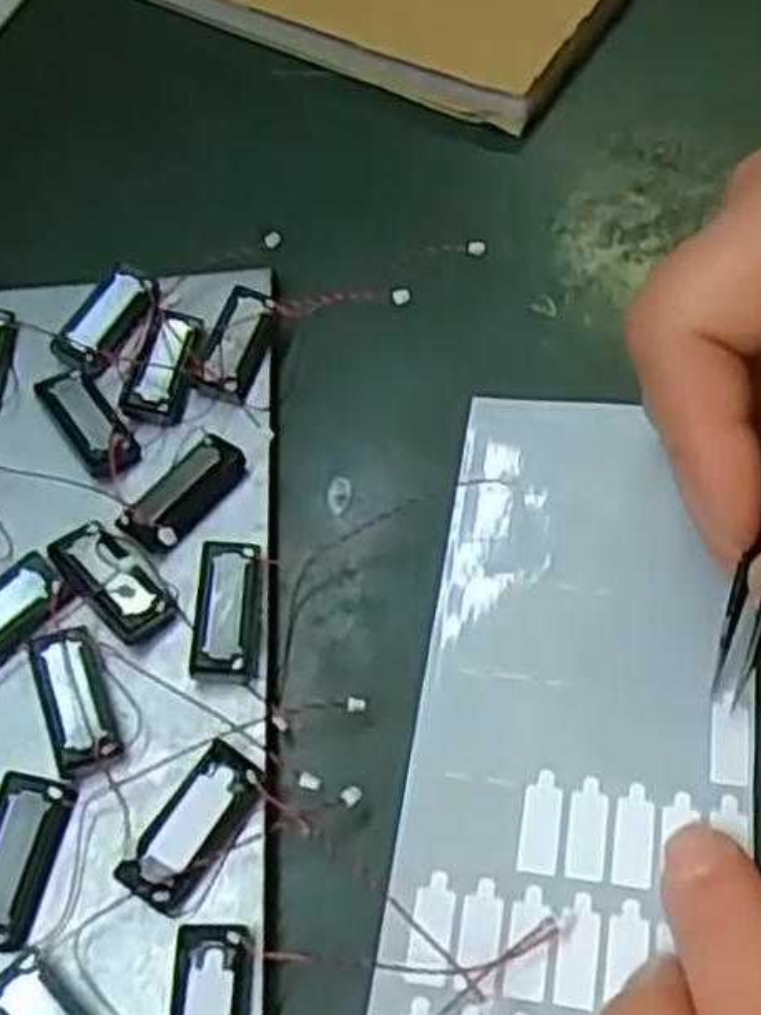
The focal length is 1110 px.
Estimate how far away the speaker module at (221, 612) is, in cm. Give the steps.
Edge pixels: (236, 542), (222, 679)
Physical span ≈ 2.6 cm
Span in pixels = √((236 − 222)² + (679 − 542)²) = 138 px
Distance = focal length × physical span ÷ span in pixels = 1110 × 2.6 ÷ 138 = 20.9 cm
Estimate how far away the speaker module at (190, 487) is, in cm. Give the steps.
Edge pixels: (136, 541), (238, 448)
Physical span ≈ 2.8 cm
Span in pixels = √((238 − 136)² + (541 − 448)²) = 138 px
Distance = focal length × physical span ÷ span in pixels = 1110 × 2.8 ÷ 138 = 22.5 cm
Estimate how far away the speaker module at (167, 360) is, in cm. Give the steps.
Edge pixels: (177, 311), (146, 424)
Physical span ≈ 2.5 cm
Span in pixels = √((177 − 146)² + (424 − 311)²) = 117 px
Distance = focal length × physical span ÷ span in pixels = 1110 × 2.5 ÷ 117 = 23.7 cm
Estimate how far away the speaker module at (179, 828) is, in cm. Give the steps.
Edge pixels: (250, 761), (142, 901)
Physical span ≈ 3.0 cm
Span in pixels = √((250 − 142)² + (901 − 761)²) = 177 px
Distance = focal length × physical span ÷ span in pixels = 1110 × 3.0 ÷ 177 = 18.8 cm
